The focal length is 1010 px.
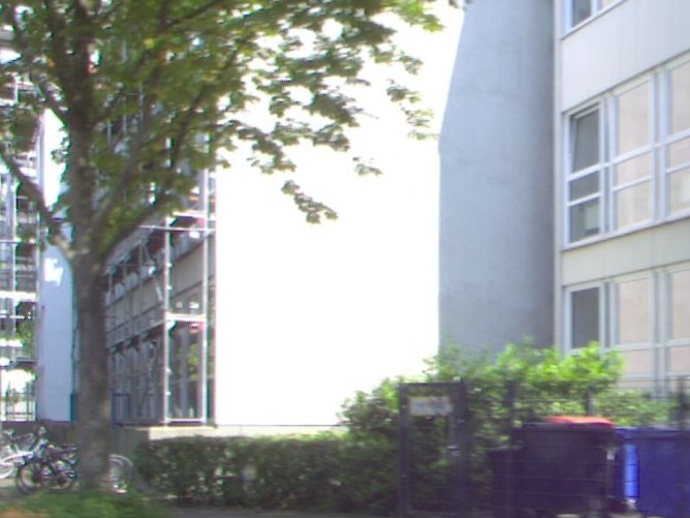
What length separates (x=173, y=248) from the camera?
87.3 ft

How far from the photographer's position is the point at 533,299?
23724 millimetres

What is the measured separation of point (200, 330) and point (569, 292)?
8077 mm

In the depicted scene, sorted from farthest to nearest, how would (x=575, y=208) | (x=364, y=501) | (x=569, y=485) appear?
(x=575, y=208), (x=364, y=501), (x=569, y=485)

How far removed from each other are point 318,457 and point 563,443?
4.54 metres

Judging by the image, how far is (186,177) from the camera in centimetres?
1336

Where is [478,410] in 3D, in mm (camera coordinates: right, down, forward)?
(2054, 2240, 15649)

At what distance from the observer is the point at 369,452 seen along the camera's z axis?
49.6ft

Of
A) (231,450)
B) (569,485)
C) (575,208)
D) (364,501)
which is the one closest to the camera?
(569,485)

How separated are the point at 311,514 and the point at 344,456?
99 centimetres

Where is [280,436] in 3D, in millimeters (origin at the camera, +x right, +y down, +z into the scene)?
(-1146, 3139, 19047)

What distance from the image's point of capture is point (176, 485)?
18.1 m

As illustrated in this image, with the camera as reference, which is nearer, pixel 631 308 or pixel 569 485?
pixel 569 485

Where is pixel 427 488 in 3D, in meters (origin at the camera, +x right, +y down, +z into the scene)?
(1.19, 3.23, 14.85)

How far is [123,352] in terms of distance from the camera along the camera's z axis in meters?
31.5

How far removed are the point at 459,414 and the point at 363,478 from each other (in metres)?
1.84

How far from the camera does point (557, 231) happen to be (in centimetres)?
2245

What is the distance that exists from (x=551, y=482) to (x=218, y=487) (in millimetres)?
6610

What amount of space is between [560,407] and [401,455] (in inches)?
116

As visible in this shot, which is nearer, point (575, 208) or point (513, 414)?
point (513, 414)

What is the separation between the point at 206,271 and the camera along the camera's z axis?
2179cm

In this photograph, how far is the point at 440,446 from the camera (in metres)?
15.2

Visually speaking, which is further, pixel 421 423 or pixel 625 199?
pixel 625 199
